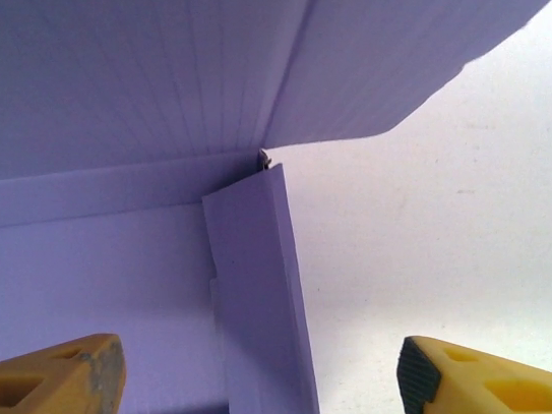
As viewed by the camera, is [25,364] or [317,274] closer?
[25,364]

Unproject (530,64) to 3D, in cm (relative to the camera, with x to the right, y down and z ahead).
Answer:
(12.6, -7.1, 20.1)

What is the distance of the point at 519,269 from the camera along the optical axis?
0.18 m

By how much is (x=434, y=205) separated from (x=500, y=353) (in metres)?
0.07

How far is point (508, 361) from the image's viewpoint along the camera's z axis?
7.9 centimetres

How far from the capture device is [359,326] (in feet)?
0.55

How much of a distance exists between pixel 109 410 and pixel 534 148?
0.21 m

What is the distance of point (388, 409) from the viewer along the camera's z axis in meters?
0.16

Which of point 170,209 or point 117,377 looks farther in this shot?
point 170,209

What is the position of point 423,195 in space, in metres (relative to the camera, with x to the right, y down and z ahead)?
(0.066, -0.005, 0.181)

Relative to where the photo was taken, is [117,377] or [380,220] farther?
[380,220]

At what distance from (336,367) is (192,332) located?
0.06m

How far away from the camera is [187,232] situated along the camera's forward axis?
0.17m

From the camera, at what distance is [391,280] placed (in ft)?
0.57

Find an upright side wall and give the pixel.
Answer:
[262,312]

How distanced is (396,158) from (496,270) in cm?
6.6

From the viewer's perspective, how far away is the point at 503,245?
182mm

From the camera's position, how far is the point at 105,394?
84 mm
